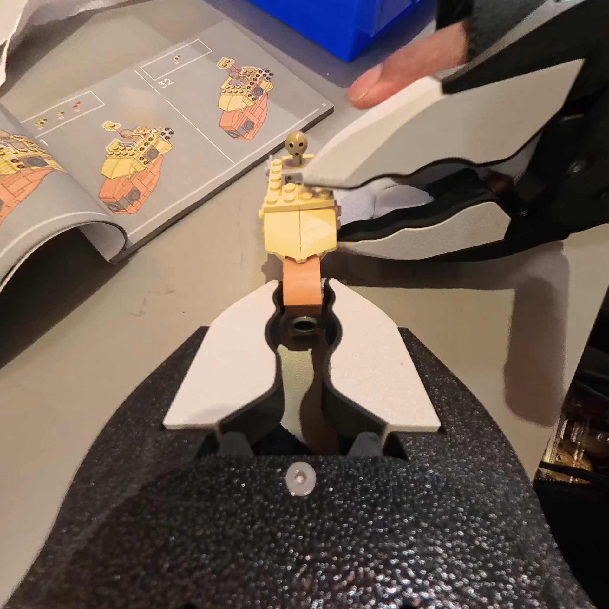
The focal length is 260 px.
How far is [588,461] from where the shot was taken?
5.96 inches

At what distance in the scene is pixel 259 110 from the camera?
193 millimetres

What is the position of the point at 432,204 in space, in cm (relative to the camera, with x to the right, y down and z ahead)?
(6.5, -5.1, 12.9)

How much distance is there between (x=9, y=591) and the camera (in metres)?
0.11

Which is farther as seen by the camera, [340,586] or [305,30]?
[305,30]

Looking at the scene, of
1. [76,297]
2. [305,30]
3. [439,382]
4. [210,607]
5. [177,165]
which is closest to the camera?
[210,607]

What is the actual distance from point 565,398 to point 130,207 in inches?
12.08

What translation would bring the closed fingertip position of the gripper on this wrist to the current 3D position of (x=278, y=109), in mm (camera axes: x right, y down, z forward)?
(-19, -137, 51)

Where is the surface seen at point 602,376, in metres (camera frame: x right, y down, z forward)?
(0.182, 0.044, 0.156)

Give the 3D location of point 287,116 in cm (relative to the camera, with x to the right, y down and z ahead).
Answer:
(-1.3, -14.2, 19.3)

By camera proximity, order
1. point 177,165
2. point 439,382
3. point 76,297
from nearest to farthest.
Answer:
1. point 439,382
2. point 76,297
3. point 177,165

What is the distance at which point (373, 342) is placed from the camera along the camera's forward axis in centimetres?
8.7

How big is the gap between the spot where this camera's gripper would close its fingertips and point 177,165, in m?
0.12

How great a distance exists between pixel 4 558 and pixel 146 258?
0.15 m

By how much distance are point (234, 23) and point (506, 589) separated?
0.35m

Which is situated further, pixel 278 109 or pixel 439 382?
pixel 278 109

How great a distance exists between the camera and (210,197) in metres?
0.17

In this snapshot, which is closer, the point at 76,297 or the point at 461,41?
the point at 461,41

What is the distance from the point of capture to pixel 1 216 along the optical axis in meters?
0.11

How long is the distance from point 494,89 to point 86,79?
26.8cm

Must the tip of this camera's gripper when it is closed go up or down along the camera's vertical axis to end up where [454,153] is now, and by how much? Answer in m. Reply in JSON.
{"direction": "up", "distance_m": 0.046}

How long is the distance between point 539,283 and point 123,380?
0.865ft

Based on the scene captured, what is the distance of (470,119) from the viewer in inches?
3.46

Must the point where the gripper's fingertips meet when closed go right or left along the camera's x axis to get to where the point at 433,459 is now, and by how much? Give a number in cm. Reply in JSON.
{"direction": "right", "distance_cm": 2.9}

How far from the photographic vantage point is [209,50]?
0.21 m

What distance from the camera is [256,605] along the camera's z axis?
36 mm

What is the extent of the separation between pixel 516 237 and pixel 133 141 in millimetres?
242
